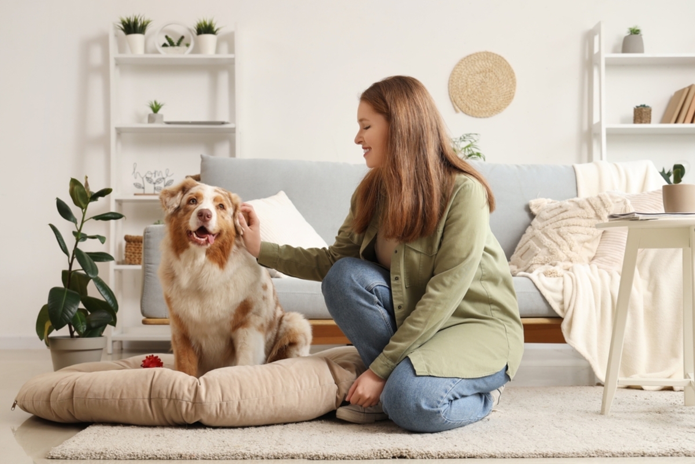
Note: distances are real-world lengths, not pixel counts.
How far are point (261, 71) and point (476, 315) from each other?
9.93 ft

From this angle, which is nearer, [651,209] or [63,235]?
[651,209]

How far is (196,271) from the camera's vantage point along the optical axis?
1.84m

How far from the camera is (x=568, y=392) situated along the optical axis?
232 centimetres

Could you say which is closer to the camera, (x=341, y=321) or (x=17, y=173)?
(x=341, y=321)

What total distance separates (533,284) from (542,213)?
2.12 feet

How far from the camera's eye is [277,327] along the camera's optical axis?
2.04 meters

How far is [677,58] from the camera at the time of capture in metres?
4.16

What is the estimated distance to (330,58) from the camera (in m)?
4.28

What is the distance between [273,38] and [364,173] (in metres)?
1.50

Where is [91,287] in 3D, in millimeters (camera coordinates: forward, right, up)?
(4199, -1754, -379)

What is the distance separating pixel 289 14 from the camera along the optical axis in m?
4.27

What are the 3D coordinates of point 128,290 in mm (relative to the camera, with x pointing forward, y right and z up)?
(4180, -1493, -401)

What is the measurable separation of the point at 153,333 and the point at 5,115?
1.84 metres

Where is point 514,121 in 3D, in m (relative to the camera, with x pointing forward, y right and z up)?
(4.29, 1.17, 0.77)

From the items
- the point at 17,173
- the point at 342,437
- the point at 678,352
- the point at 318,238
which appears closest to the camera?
the point at 342,437

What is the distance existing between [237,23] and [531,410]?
321cm

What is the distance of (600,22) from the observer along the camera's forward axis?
4.09m

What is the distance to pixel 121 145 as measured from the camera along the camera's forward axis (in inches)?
167

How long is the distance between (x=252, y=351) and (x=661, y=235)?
1.31 m

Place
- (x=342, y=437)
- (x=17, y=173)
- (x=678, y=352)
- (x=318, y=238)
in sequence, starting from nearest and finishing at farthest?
1. (x=342, y=437)
2. (x=678, y=352)
3. (x=318, y=238)
4. (x=17, y=173)

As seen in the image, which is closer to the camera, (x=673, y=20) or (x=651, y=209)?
(x=651, y=209)

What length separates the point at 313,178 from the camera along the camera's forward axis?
3287 mm
